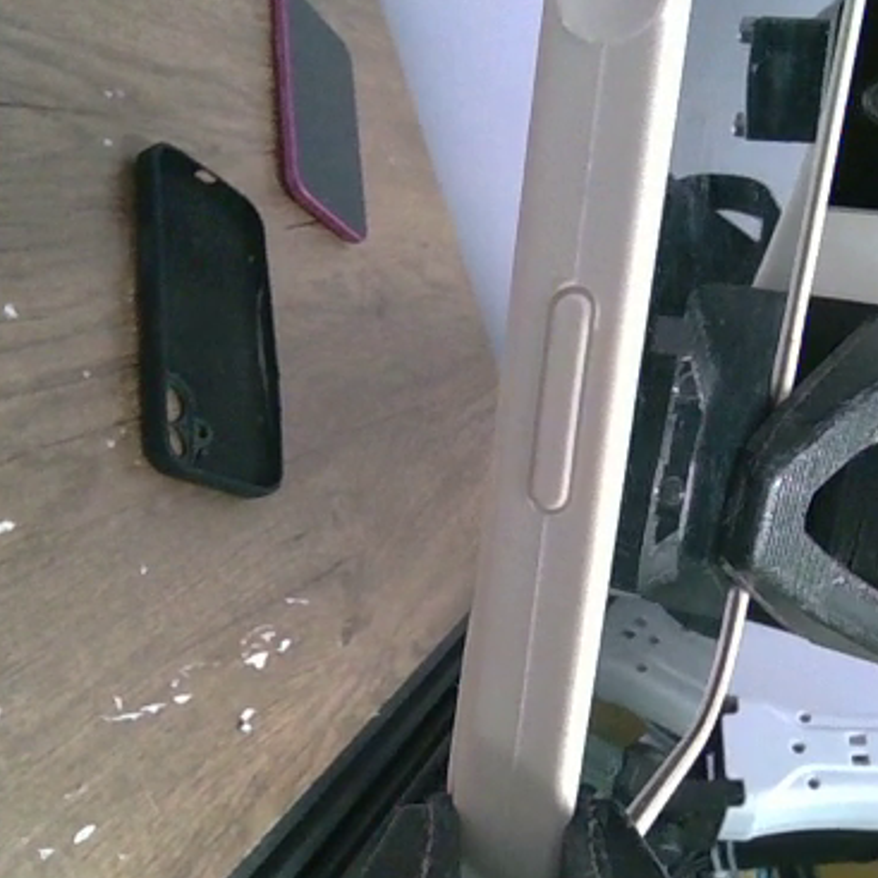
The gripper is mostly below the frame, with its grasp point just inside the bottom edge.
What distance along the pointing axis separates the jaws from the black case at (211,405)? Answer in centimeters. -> 31.8cm
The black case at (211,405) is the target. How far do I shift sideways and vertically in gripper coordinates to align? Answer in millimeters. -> left 128mm / down 56mm
